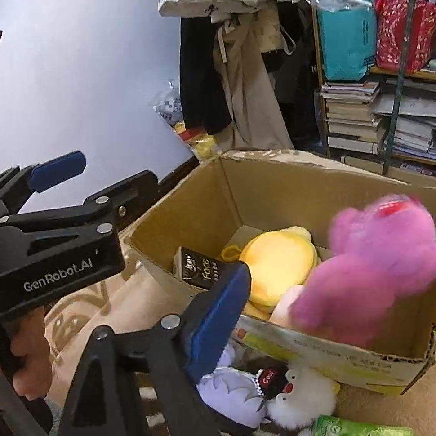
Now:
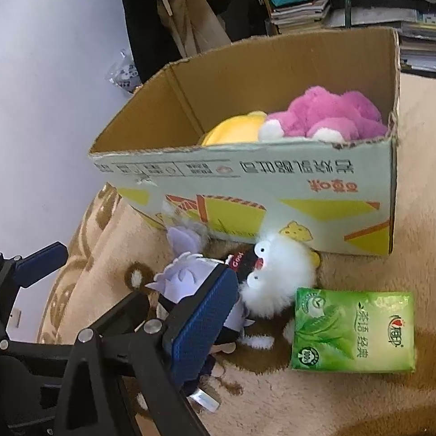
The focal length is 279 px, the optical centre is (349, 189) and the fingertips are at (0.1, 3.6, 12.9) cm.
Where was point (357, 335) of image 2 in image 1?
out of view
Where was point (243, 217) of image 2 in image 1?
[280, 352]
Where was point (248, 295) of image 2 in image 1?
[274, 409]
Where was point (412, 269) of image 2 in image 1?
[418, 407]
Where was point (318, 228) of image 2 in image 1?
[345, 374]
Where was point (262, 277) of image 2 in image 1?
[289, 401]
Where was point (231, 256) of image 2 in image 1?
[261, 371]
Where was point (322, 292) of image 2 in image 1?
[340, 421]
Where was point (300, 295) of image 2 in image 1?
[320, 420]
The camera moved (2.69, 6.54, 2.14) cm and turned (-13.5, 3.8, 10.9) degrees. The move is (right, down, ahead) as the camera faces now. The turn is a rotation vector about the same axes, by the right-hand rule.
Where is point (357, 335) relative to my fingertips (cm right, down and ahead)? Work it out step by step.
In image 1: out of view, so can't triangulate
Depth ≈ 14.5 cm
Right of the camera ≈ 0.5 cm
Down from the camera ≈ 8.5 cm
From the fingertips = (right, down, depth) - fingertips = (0.5, 8.5, 14.5) - (0.1, 3.6, 12.9) = (0.4, 4.9, 1.6) cm
Would the fingertips close on that exact spot? no
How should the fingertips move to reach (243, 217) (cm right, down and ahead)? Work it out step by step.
In image 1: (280, 352)
Lens distortion: too large to triangulate
Depth ≈ 17.3 cm
Right of the camera ≈ -7.0 cm
Down from the camera ≈ 1.9 cm
From the fingertips = (right, down, depth) - fingertips = (-7.0, 1.9, 17.3) - (0.1, 3.6, 12.9) = (-7.1, -1.7, 4.4) cm
Would the fingertips close on that exact spot? no
